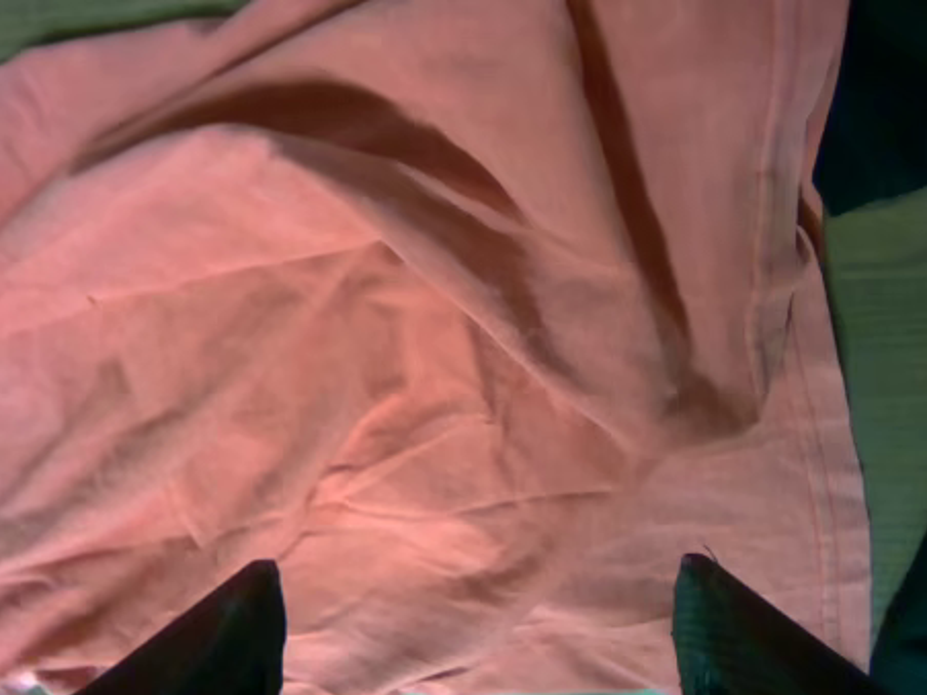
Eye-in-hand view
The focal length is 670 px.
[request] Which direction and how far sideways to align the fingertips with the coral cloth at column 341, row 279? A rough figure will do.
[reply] 5 centimeters left
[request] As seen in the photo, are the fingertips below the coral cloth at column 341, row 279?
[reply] yes
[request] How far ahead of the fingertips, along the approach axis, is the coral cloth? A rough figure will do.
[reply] 18 centimeters
